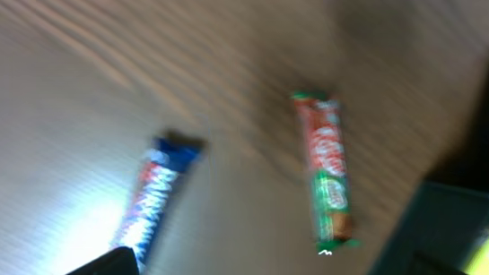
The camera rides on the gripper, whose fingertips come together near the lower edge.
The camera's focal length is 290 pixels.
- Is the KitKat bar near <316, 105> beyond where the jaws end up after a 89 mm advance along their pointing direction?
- Yes
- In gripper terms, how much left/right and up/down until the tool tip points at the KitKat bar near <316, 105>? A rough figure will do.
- Move 41 mm right and 5 mm up.
